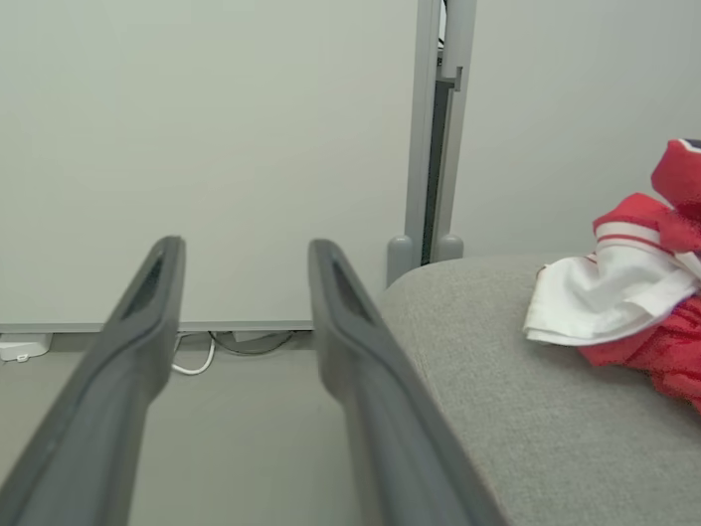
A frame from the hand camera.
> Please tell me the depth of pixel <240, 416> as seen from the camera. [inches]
30.7
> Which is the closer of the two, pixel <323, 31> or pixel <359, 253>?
pixel <323, 31>
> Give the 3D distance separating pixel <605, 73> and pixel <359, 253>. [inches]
16.8
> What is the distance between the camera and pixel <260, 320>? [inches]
34.2
